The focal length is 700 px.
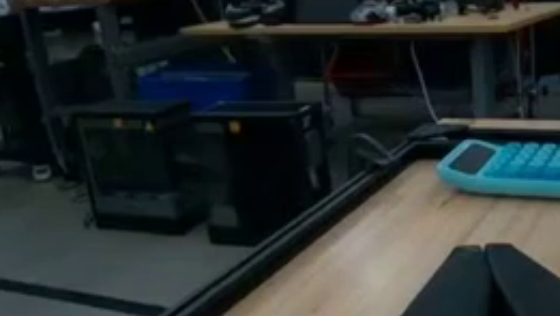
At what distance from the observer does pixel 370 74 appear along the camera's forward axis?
135.93 inches

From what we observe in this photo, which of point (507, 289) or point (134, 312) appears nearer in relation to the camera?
point (507, 289)

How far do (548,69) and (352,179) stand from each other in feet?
10.571

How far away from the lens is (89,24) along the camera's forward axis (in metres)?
3.734

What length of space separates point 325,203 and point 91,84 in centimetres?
321.9

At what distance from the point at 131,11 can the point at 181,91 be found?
676mm

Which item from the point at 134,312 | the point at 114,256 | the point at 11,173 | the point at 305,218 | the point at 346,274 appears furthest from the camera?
the point at 11,173

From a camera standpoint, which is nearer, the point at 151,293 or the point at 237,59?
the point at 151,293

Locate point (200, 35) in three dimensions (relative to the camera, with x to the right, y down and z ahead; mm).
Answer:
(-353, -569, 3360)

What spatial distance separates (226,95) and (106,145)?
0.545m

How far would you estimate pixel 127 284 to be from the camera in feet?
8.458

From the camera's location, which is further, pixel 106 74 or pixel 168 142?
pixel 106 74

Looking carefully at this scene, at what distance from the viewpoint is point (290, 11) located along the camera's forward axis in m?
3.237

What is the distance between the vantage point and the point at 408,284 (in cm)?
52.2

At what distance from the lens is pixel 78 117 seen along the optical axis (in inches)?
122.62

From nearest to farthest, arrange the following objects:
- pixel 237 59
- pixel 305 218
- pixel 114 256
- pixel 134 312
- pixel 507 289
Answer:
pixel 507 289
pixel 305 218
pixel 134 312
pixel 114 256
pixel 237 59

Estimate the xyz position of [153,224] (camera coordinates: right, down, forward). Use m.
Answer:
(-0.515, 0.281, 3.073)

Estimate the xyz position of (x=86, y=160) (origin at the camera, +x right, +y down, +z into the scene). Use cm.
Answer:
(-80.1, 1.0, 316.1)

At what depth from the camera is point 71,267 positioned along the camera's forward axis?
280.5cm

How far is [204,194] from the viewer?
300.1cm

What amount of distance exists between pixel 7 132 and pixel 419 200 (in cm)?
360.5

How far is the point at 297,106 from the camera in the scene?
266.7 cm

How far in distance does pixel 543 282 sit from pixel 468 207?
1.909 feet
